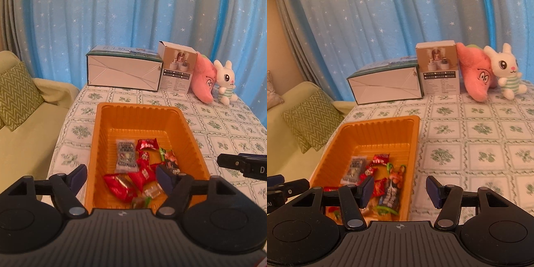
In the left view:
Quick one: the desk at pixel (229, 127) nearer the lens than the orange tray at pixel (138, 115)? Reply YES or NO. NO
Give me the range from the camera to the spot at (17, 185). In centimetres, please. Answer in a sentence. The distance from the camera to the spot at (17, 185) is 6.8 cm.
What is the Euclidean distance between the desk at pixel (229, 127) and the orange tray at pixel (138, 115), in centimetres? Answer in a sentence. The desk at pixel (229, 127) and the orange tray at pixel (138, 115) sit about 33.9 cm from each other.
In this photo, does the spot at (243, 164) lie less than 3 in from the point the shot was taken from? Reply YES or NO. NO
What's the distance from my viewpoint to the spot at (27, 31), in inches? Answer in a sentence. In this image, the depth of the spot at (27, 31) is roughly 29.8 in.
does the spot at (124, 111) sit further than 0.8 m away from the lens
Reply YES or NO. NO
